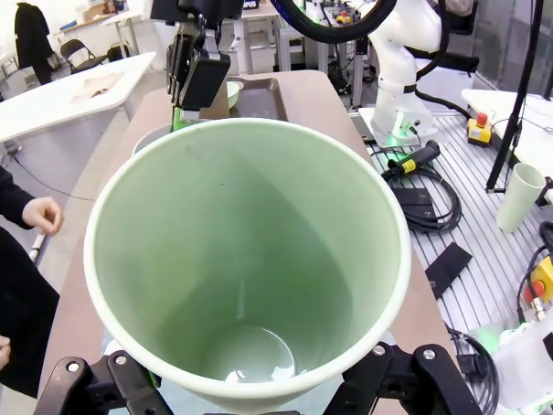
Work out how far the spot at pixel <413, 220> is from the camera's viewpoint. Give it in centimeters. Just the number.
71.0
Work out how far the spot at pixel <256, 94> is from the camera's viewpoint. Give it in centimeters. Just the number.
91.2
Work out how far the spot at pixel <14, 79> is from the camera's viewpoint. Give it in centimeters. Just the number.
356.1
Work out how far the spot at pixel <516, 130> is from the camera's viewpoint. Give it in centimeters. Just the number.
55.9
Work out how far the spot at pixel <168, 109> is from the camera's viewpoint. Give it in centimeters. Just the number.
90.0
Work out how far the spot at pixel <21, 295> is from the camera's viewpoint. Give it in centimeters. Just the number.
54.8
